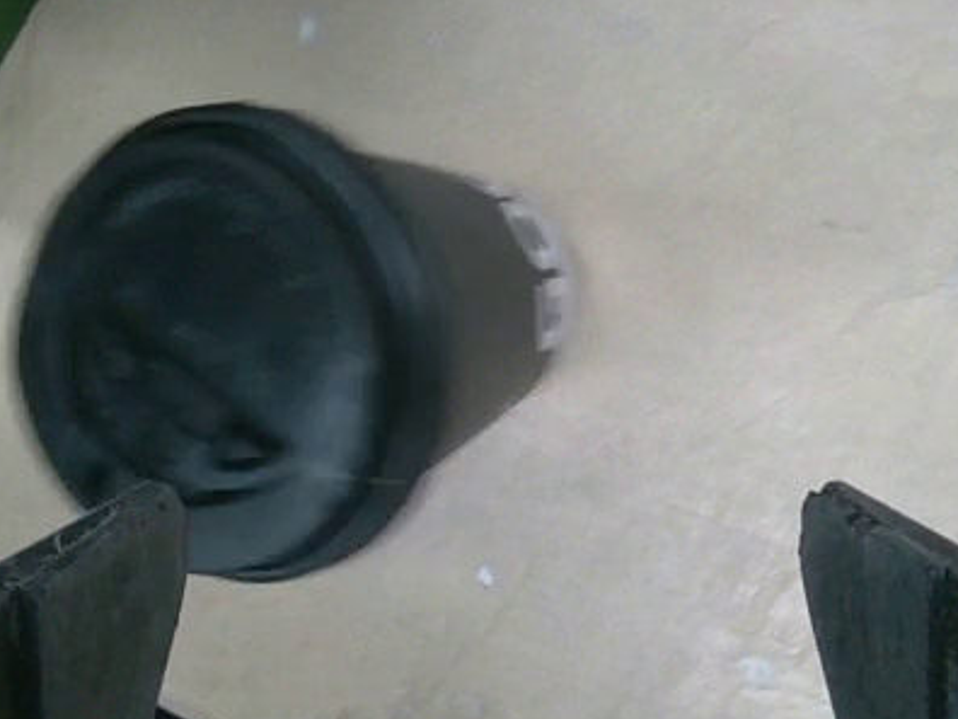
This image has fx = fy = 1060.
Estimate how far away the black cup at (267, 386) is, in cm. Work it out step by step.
Real size ≈ 8.1 cm
Edges: (201, 569), (352, 153)
Apparent size = sqrt((352 - 201)^2 + (569 - 153)^2) = 443 px
Depth = focal length * real size / apparent size = 1060 * 8.1 / 443 = 19.4 cm
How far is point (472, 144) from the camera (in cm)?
28.7
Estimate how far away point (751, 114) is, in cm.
26.3
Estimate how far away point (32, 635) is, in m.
0.100
